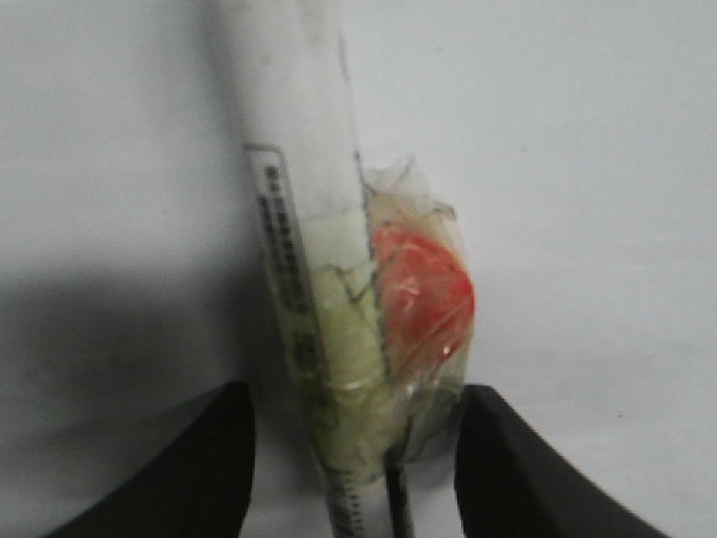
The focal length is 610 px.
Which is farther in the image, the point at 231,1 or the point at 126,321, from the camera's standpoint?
the point at 126,321

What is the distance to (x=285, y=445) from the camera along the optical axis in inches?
4.89

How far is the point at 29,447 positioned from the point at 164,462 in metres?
0.05

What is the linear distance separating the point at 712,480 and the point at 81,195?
0.14 meters

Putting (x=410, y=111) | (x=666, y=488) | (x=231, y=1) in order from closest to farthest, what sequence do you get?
(x=231, y=1) → (x=410, y=111) → (x=666, y=488)

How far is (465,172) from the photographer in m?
0.10

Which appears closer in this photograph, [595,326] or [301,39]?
[301,39]

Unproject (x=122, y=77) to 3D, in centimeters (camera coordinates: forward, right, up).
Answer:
(9.2, -3.5, 2.9)

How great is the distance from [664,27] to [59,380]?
118mm

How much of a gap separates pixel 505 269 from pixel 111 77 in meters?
0.07

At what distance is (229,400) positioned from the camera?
0.10 m

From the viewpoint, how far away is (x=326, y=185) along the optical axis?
0.08 m

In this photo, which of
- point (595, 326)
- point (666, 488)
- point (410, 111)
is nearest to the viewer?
point (410, 111)

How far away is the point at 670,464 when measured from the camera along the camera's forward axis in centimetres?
13.5

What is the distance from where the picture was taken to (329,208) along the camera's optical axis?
79 mm

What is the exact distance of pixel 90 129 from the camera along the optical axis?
9.5 cm

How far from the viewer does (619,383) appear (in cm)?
12.3

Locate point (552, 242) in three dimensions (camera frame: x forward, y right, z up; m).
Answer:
(0.107, 0.034, 0.005)

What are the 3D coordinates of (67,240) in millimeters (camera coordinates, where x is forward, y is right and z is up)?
(103, -49, 5)

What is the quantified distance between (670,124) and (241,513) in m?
0.10

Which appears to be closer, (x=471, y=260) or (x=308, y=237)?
(x=308, y=237)

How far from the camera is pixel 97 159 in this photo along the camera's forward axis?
97mm

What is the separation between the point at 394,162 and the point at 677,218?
5.1 cm
